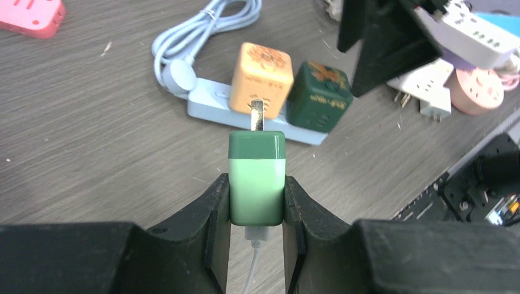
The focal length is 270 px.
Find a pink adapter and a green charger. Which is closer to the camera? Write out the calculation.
Pink adapter: pixel (31, 18), depth ≈ 29.6 cm
Green charger: pixel (257, 145), depth ≈ 12.0 cm
Comparison: 12.0 < 29.6
Answer: green charger
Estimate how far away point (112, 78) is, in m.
0.314
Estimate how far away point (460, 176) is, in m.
0.396
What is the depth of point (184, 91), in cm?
29.1
